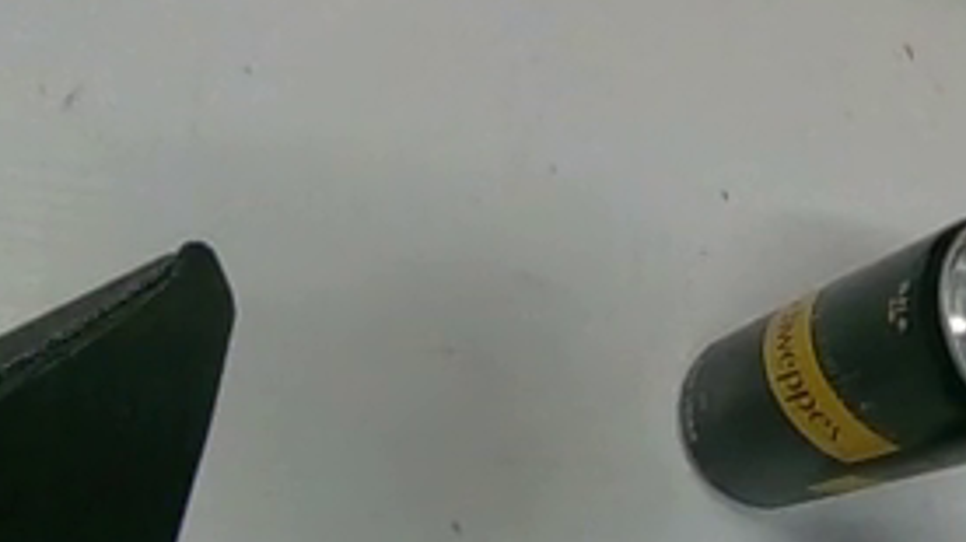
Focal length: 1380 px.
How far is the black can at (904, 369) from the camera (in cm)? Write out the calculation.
Real span ≈ 5.2 cm
Edge pixels: (858, 270), (950, 467)
Apparent span = √((950 - 858)² + (467 - 270)²) = 217 px
Distance from the camera = focal length · real span / apparent span = 1380 · 5.2 / 217 = 33.1 cm
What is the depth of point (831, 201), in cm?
48.2
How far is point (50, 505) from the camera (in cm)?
10.9
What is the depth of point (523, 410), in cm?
41.0
